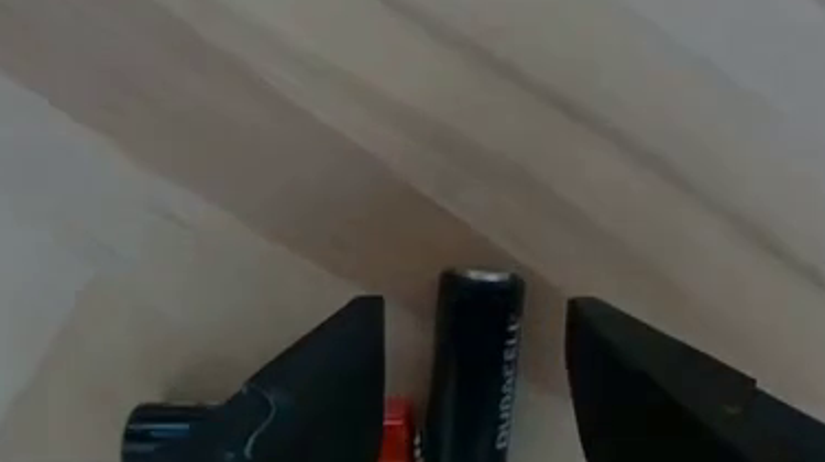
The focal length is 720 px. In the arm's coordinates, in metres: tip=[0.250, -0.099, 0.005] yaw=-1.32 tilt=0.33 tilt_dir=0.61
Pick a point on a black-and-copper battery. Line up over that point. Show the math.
Black-and-copper battery: at (474, 401)
Where the gripper would land: (476, 323)
Error right in the image ≈ 0.000 m
Error up in the image ≈ -0.012 m
Image right, in the arm's axes = (cos(yaw), sin(yaw)) = (cos(-1.32), sin(-1.32)) = (0.248, -0.969)
Image up, in the arm's axes = (-sin(yaw), cos(yaw)) = (0.969, 0.248)
Move = error right × image right + error up × image up = 0.000 × (0.248, -0.969) + (-0.012) × (0.969, 0.248) = (-0.012, -0.003) m
New position = tip + move = (0.250, -0.099) + (-0.012, -0.003) = (0.238, -0.102) m
Length of the move = √((-0.012)² + (-0.003)²) = 0.012 m
Lined up to begin with (within 0.02 m)? 0.012 < 0.02, so yes
